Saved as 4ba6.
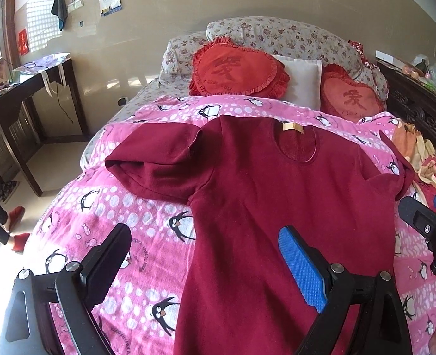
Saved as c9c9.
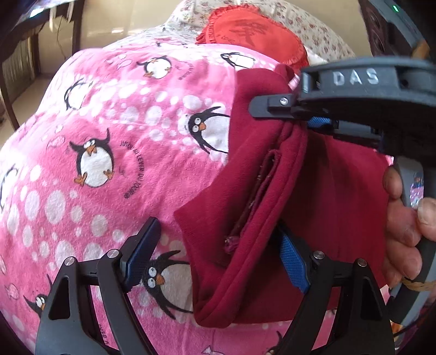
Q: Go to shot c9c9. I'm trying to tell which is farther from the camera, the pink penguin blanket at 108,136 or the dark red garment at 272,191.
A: The pink penguin blanket.
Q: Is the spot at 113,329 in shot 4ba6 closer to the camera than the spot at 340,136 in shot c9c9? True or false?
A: False.
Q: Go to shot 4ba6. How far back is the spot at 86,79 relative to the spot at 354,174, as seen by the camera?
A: 87.8 cm.
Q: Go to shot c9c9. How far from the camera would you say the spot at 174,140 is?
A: 14.7 cm.
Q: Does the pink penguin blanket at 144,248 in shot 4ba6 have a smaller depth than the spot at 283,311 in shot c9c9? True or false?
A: False.
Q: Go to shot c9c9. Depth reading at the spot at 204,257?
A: 10.0 cm.
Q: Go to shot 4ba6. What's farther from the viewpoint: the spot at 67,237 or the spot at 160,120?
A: The spot at 160,120.
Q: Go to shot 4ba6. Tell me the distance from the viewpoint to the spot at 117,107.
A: 137.6 cm.
